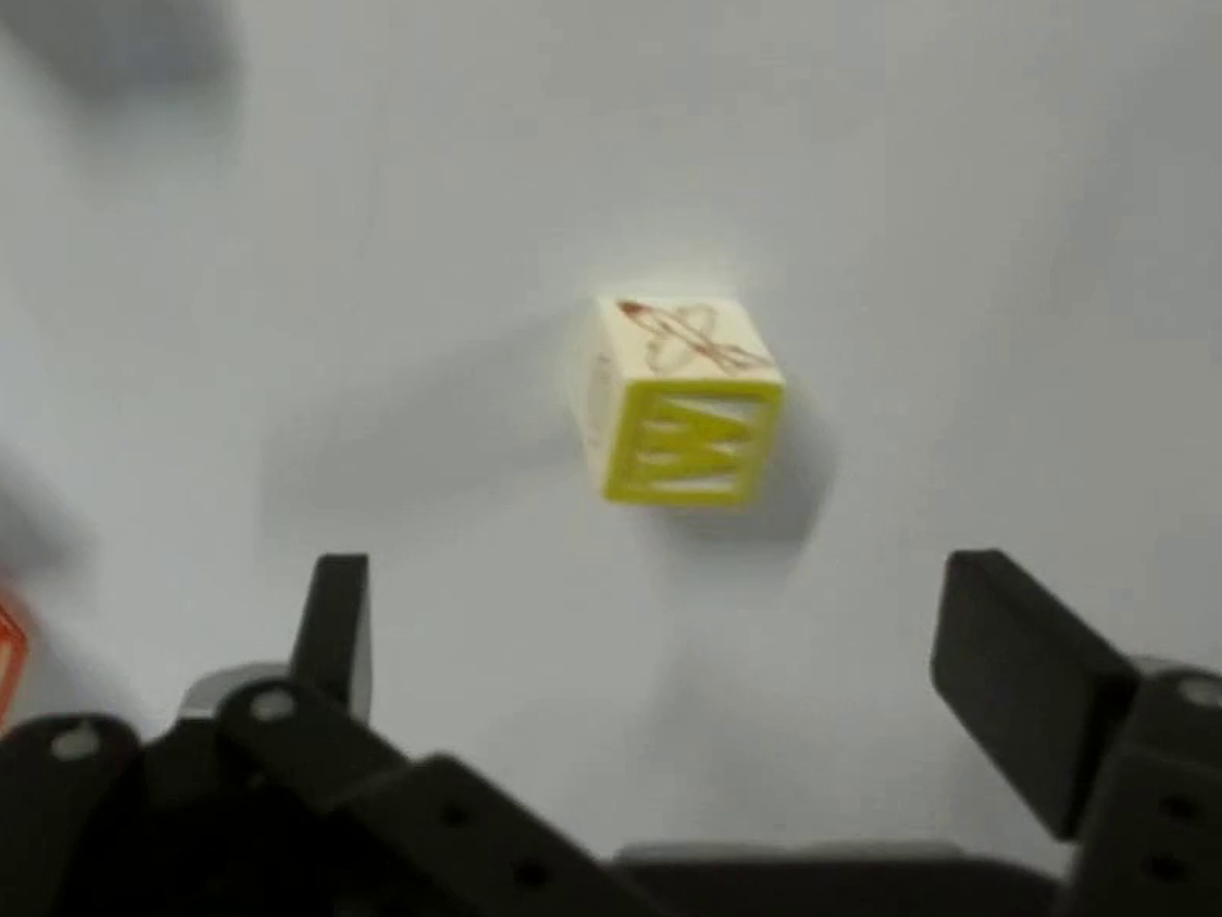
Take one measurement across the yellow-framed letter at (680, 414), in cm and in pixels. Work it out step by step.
True size ~ 4.4 cm
Edge pixels: (676, 508), (687, 296)
Size in the image = sqrt((687 - 676)**2 + (508 - 296)**2) = 212 px
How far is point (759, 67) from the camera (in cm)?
20.6
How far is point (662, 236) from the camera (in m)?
0.226
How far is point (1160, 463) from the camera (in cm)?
27.4
